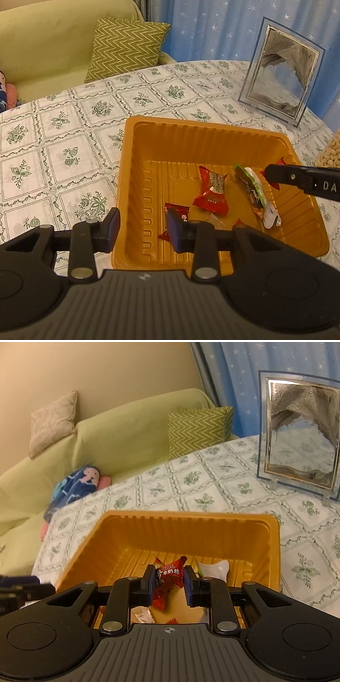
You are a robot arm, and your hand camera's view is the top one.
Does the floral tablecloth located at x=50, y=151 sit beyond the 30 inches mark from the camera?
No
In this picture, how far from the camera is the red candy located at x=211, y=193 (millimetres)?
It's roughly 273 millimetres from the lens.
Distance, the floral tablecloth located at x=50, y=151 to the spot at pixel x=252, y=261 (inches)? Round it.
They're about 13 inches apart.
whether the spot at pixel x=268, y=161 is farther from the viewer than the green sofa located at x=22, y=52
No
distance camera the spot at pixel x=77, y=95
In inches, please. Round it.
16 inches from the camera.
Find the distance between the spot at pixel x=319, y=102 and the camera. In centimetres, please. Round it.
About 58 centimetres.
